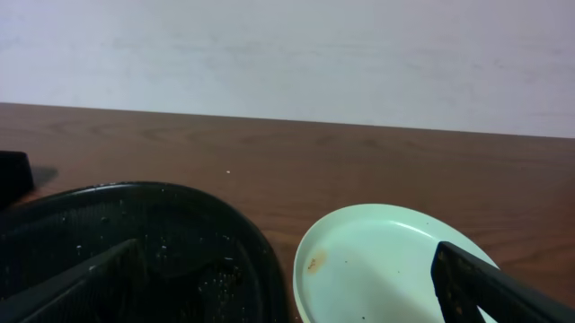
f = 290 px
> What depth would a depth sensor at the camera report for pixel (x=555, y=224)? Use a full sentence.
Pixel (x=555, y=224) is at a depth of 36.9 cm.
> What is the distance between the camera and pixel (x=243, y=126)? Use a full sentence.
Looking through the camera, pixel (x=243, y=126) is about 60.3 cm away.
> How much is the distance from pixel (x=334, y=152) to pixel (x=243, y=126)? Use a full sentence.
The actual distance between pixel (x=334, y=152) and pixel (x=243, y=126) is close to 20.3 cm.
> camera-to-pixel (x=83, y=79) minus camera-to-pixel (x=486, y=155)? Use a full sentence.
Compared with pixel (x=486, y=155), pixel (x=83, y=79) is farther from the lens by 10.5 cm.
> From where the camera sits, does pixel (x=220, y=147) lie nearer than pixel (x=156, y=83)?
yes
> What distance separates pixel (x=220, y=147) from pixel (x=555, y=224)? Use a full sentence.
The vector from pixel (x=220, y=147) to pixel (x=555, y=224) has a length of 49.9 cm.
